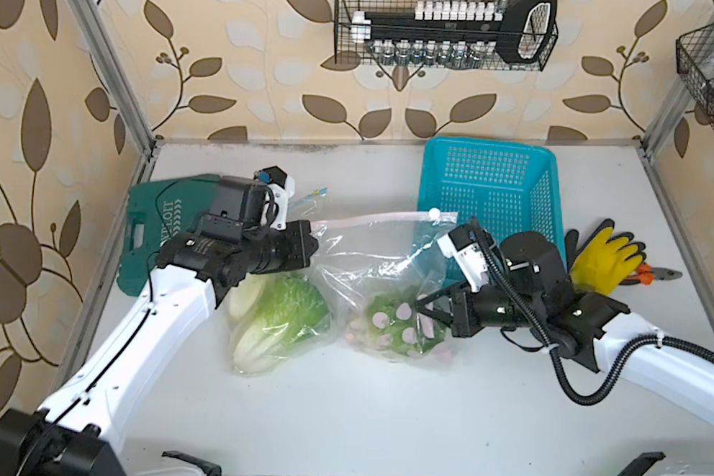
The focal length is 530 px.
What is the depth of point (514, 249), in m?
0.651
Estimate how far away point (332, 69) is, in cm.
110.8
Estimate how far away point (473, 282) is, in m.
0.717
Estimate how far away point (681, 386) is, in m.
0.507
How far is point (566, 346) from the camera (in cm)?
60.0
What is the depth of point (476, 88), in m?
1.151
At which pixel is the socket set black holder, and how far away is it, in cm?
(520, 26), 84.9 cm
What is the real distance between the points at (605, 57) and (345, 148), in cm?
58.4
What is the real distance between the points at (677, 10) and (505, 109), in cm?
37.0
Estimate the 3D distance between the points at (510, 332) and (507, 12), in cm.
48.9
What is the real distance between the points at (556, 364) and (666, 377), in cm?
11.2
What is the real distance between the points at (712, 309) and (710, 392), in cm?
62.7
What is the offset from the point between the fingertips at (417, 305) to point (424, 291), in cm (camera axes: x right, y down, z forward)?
1.0, -2.3, -1.0
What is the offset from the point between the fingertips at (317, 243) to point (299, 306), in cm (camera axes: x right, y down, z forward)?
-3.2, 10.5, 3.9
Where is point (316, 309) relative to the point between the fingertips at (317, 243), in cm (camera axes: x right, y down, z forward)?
-0.5, 11.1, 4.6
